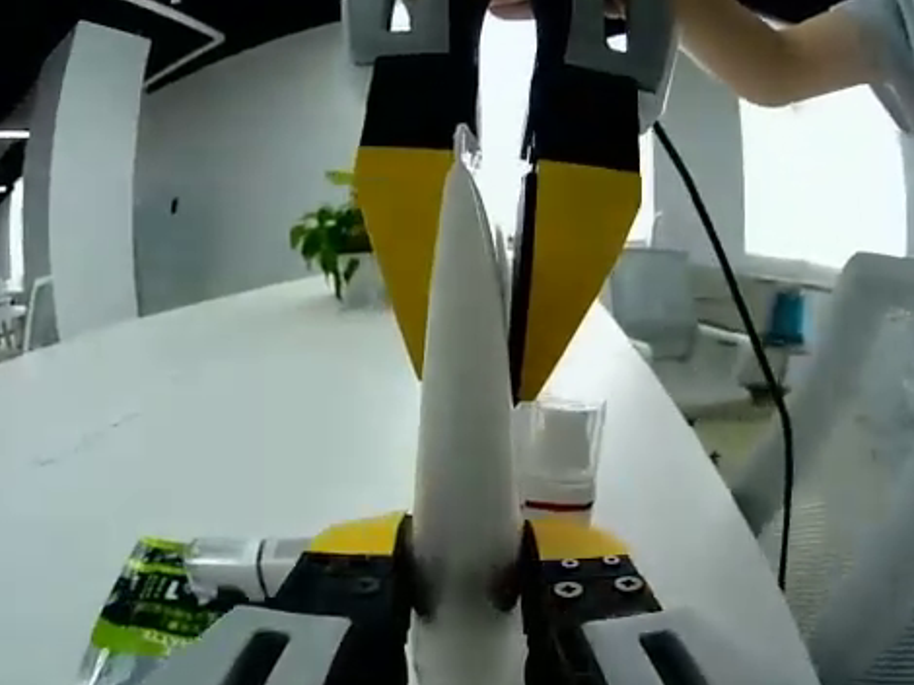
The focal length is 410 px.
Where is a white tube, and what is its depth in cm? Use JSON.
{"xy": [467, 450], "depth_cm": 7.8}
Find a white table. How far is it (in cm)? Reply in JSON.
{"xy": [121, 429], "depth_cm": 31.3}
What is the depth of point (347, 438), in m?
0.348
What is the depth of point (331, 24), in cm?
223.9
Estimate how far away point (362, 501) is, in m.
0.261
